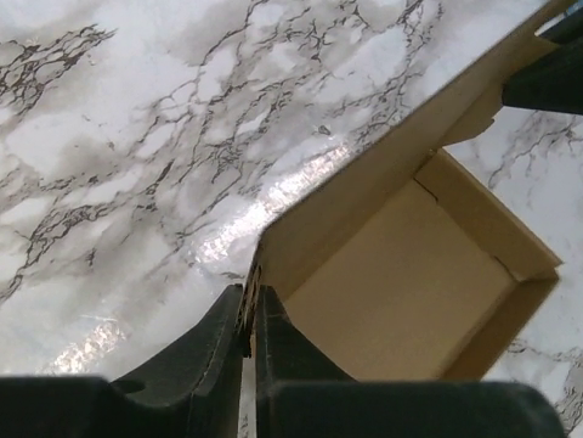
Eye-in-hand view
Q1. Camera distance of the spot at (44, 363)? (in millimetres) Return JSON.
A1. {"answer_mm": 191}

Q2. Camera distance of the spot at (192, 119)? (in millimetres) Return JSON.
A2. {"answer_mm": 236}

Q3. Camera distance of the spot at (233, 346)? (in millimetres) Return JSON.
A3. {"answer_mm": 104}

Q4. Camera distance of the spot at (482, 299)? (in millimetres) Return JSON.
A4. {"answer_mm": 246}

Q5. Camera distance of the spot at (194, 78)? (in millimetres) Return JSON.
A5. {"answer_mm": 242}

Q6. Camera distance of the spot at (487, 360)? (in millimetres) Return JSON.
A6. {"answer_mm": 225}

